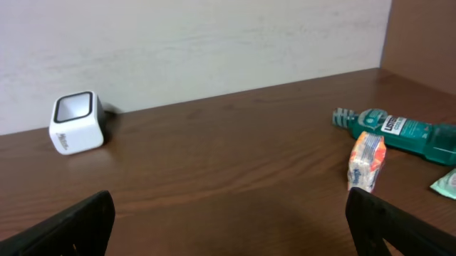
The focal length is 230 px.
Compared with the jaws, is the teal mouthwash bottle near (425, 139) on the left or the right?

right

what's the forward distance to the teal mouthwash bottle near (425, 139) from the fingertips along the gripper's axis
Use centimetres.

22.0

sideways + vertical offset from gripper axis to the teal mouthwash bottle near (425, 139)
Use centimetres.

28.3 to the right, 8.0 down

